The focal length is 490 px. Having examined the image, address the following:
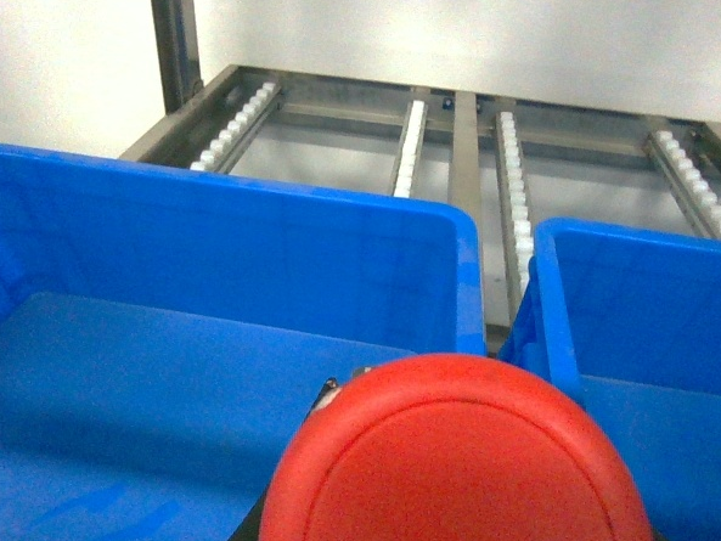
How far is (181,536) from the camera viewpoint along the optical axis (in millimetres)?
334

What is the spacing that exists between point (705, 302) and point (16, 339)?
59.0 cm

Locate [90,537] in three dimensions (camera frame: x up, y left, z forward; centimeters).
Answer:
(-18.4, 18.5, 33.2)

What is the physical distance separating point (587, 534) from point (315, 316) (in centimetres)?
38.9

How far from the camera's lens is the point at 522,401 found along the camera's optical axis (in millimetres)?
75

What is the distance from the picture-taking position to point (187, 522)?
13.45 inches

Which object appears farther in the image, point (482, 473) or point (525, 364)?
point (525, 364)

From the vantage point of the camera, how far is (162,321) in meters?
0.470

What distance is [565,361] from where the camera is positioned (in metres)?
0.259

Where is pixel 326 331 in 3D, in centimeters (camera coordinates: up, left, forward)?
(-5.7, 3.2, 45.7)

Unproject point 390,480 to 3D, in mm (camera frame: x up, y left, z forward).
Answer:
(-31, -4, 70)

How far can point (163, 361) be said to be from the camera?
0.438m

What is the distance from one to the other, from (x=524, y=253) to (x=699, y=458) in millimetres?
289

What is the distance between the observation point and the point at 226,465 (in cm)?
37.4

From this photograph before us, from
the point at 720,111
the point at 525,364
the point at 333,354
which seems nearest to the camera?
the point at 525,364

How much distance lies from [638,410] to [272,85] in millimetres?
830

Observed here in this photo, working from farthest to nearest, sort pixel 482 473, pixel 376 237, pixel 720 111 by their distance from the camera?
pixel 720 111, pixel 376 237, pixel 482 473

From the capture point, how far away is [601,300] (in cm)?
38.7

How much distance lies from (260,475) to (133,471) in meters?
0.096

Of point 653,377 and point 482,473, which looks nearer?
point 482,473

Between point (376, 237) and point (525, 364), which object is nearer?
point (525, 364)

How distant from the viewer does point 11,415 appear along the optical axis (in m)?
0.397
